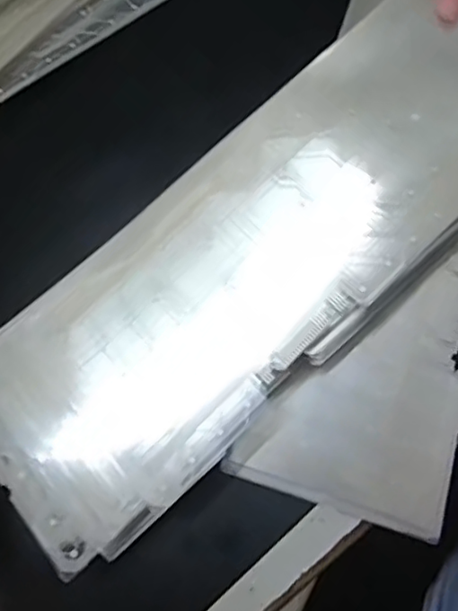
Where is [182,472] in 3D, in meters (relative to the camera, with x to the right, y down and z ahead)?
(-0.022, 0.078, 0.304)

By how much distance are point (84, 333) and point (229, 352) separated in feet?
0.264

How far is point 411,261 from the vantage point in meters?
0.306

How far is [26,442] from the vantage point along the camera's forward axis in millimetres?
324

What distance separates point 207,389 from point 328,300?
75 mm

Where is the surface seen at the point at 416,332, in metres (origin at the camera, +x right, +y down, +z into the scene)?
(0.101, 0.013, 0.327)

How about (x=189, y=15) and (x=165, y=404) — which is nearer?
(x=165, y=404)

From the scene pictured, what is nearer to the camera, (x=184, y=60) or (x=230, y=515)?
(x=230, y=515)

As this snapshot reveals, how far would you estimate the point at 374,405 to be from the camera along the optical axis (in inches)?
12.81

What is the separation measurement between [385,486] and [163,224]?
178 mm

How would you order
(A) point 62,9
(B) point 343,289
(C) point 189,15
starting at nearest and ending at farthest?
(B) point 343,289 → (A) point 62,9 → (C) point 189,15

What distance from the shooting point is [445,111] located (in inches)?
12.65

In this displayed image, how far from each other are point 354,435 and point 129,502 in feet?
0.385

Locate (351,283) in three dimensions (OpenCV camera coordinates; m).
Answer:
(0.062, -0.012, 0.306)

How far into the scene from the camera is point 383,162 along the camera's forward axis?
31.8cm

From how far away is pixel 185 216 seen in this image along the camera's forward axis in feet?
1.093

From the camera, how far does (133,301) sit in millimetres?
327

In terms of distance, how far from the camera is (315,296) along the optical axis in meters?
0.306

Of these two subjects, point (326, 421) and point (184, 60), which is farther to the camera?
point (184, 60)

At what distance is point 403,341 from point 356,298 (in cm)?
4.4

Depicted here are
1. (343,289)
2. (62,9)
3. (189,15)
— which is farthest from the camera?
(189,15)

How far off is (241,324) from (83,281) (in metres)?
0.093

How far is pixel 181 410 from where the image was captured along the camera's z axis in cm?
31.1
